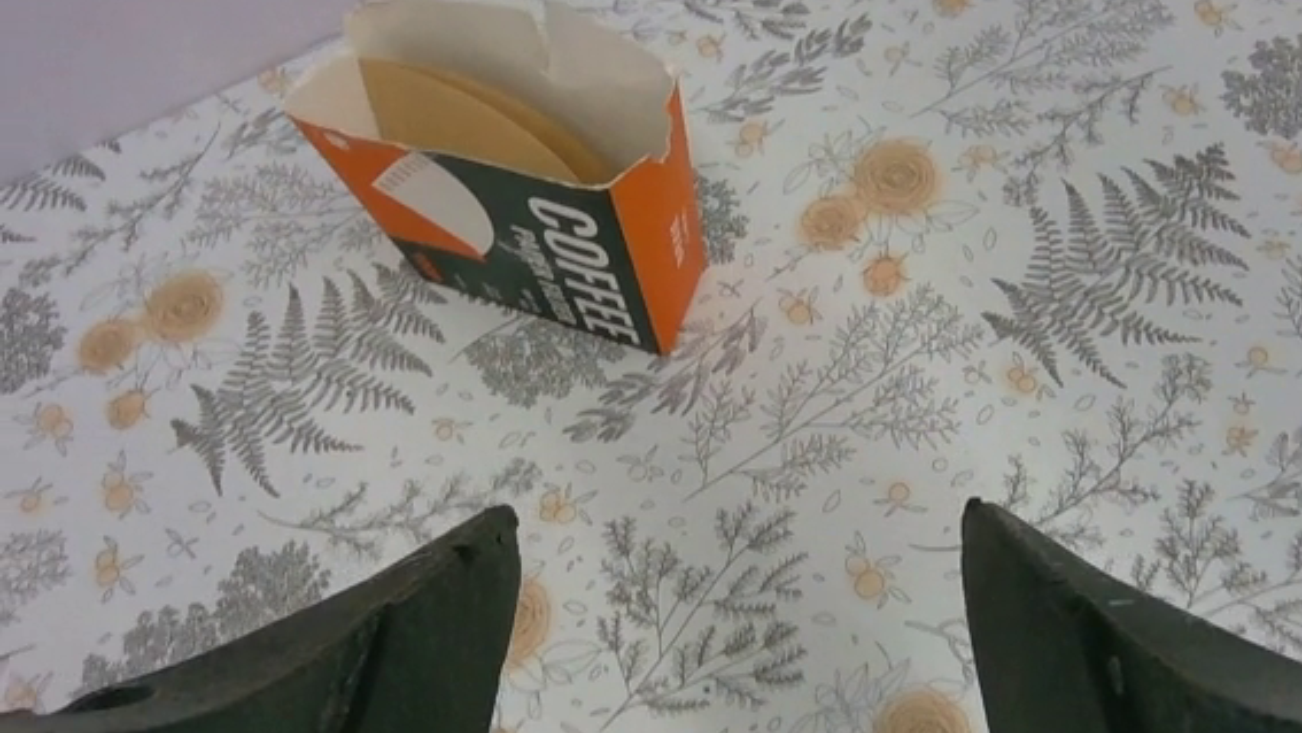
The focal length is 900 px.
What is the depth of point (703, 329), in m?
0.428
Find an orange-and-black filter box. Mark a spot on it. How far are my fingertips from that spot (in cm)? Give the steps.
Where the fingertips would meet: at (736, 528), depth ≈ 14.9 cm
Orange-and-black filter box: at (513, 143), depth ≈ 36.1 cm
Forward = object depth - fingertip depth = 36.1 - 14.9 = 21.2 cm
Right of the fingertips ≈ -9.3 cm
Down from the fingertips ≈ -12.6 cm
Distance = √(forward² + right² + down²) = √(21.2² + (-9.3)² + (-12.6)²) = 26.4 cm
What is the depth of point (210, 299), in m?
0.450
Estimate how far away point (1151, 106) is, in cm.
45.6
